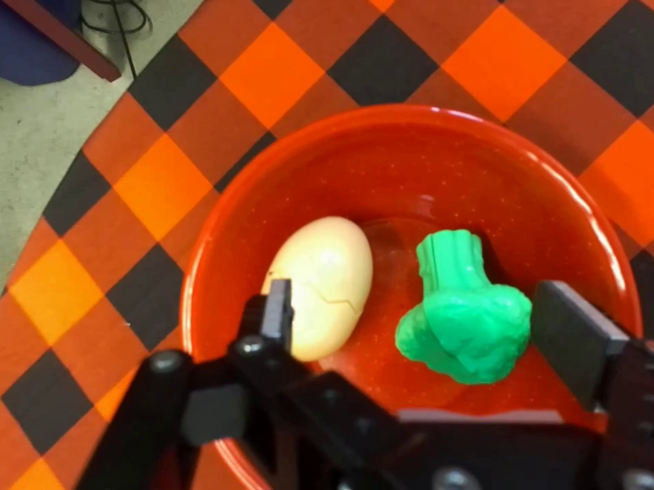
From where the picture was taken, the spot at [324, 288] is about 19.7 centimeters away.
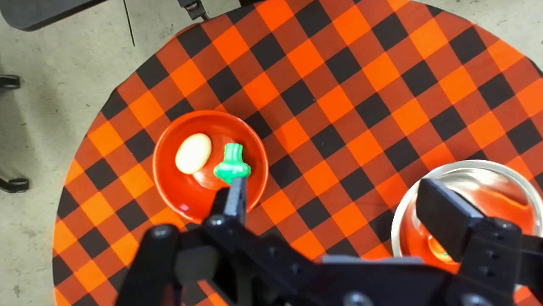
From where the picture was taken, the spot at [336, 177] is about 47.7 centimeters away.
